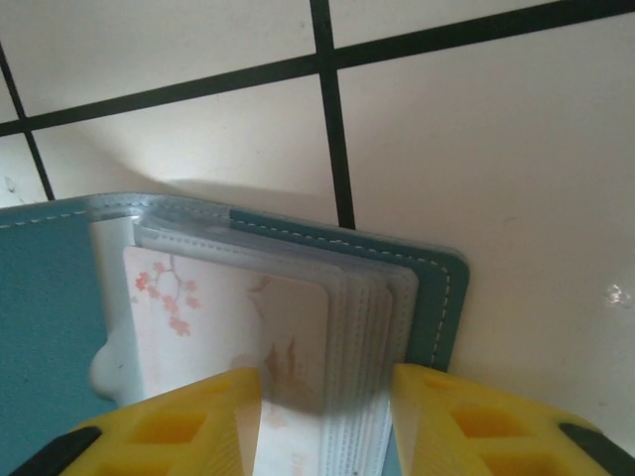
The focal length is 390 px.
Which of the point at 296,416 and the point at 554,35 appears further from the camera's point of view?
the point at 296,416

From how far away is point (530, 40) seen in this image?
2.59 inches

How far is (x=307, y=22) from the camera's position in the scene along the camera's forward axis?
0.08m

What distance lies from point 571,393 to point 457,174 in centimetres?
5.4

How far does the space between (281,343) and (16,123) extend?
10.9 cm

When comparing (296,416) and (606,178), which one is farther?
(296,416)

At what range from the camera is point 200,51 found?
0.09 metres

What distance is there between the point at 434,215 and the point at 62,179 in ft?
0.37

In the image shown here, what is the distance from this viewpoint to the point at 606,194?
69 mm

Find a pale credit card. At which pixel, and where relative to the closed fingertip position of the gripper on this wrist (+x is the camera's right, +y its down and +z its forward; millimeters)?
(229, 317), offset (-23, -17, -1)

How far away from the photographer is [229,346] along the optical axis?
9.5 cm

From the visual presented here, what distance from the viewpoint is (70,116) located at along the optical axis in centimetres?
11.1

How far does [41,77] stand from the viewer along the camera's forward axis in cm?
11.0

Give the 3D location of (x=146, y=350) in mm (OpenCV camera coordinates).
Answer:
(-47, 30, 107)

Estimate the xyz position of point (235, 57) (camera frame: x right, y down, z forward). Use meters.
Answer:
(-0.018, -0.041, 0.086)

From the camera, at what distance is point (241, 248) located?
0.283 ft

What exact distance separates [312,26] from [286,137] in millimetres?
23

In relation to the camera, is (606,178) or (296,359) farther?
(296,359)
